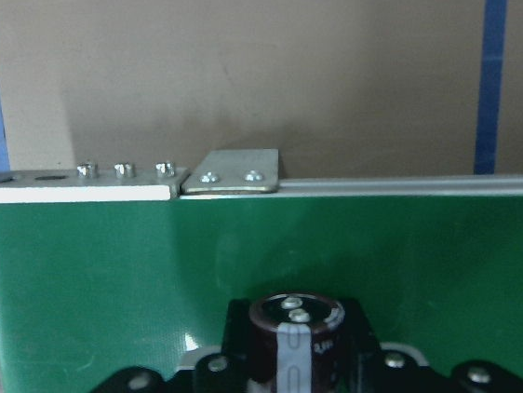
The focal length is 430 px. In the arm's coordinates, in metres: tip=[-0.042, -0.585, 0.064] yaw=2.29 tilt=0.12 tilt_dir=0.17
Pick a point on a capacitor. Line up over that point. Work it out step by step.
Capacitor: pixel (294, 356)
Going straight down, the gripper lands at: (291, 325)
Offset right in the image: about 0.001 m
Offset up in the image: about 0.011 m (measured parallel to the ground, though from here the point appears below the landing spot)
Image right, in the arm's axes = (cos(yaw), sin(yaw)) = (cos(2.29), sin(2.29)) = (-0.659, 0.752)
Image up, in the arm's axes = (-sin(yaw), cos(yaw)) = (-0.752, -0.659)
Move = offset right * image right + offset up * image up = 0.001 * (-0.659, 0.752) + 0.011 * (-0.752, -0.659) = (-0.009, -0.006) m
Target = tip + move = (-0.042, -0.585) + (-0.009, -0.006) = (-0.051, -0.591) m
Length of the move = sqrt((-0.009)^2 + (-0.006)^2) = 0.011 m
Already lined up (within 0.02 m)? 0.011 < 0.02, so yes
